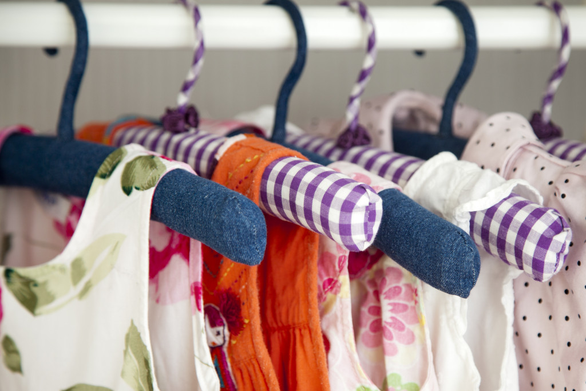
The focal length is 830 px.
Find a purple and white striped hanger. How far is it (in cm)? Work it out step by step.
Location: (481, 223)
Edge pixels: (289, 137), (556, 259)
Span in the image = sqrt((556 - 289)^2 + (259 - 137)^2) = 294 px
Real span: about 17.4 cm
Distance = focal length * real span / span in the image = 830 * 17.4 / 294 = 49.1 cm
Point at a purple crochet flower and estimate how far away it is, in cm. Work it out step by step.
Location: (179, 119)
Edge pixels: (162, 122), (198, 116)
Span in the image = sqrt((198 - 162)^2 + (122 - 116)^2) = 36 px
Real span: about 2.8 cm
Distance = focal length * real span / span in the image = 830 * 2.8 / 36 = 64.6 cm
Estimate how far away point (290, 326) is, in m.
0.514
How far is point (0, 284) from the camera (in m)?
0.556
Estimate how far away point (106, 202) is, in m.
0.532
